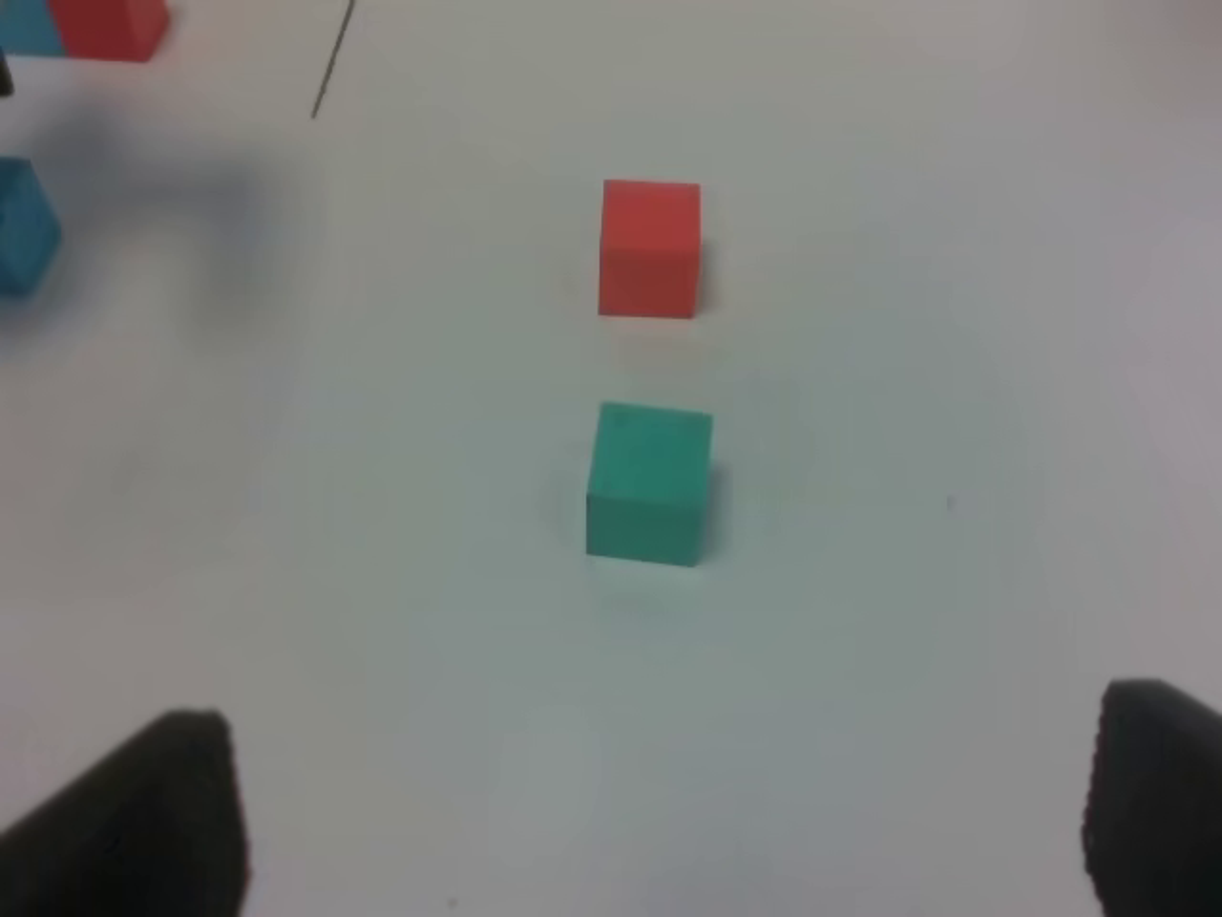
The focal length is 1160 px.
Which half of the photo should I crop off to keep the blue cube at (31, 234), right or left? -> right
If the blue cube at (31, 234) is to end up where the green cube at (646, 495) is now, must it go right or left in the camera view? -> right
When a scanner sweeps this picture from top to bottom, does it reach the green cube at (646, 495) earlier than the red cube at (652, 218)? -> no
